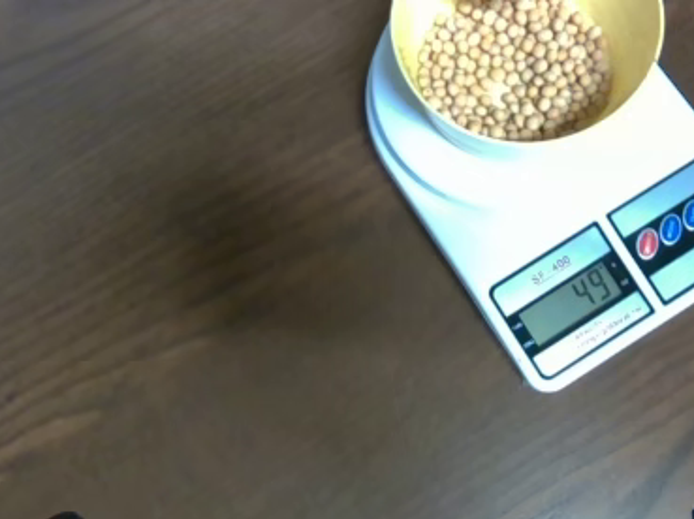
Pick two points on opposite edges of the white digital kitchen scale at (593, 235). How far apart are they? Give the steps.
Physical size ≈ 15.2 cm
Edge pixels: (433, 239), (670, 83)
Size in pixels = √((670 − 433)² + (239 − 83)²) = 284 px
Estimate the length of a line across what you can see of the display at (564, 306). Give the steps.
Physical size ≈ 5.2 cm
Edge pixels: (527, 330), (611, 277)
Size in pixels = √((611 − 527)² + (330 − 277)²) = 99 px
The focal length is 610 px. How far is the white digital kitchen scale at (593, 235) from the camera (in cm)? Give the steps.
Depth = focal length × physical size / size in pixels = 610 × 15.2 / 284 = 32.6 cm
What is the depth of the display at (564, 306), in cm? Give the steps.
Depth = focal length × physical size / size in pixels = 610 × 5.2 / 99 = 32.0 cm
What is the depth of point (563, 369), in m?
0.307
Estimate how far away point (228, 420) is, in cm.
32.6
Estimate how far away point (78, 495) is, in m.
0.323
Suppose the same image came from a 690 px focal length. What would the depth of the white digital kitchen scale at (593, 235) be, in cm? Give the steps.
Depth = focal length × physical size / size in pixels = 690 × 15.2 / 284 = 36.9 cm
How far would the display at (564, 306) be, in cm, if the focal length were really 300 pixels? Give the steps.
Depth = focal length × physical size / size in pixels = 300 × 5.2 / 99 = 15.8 cm
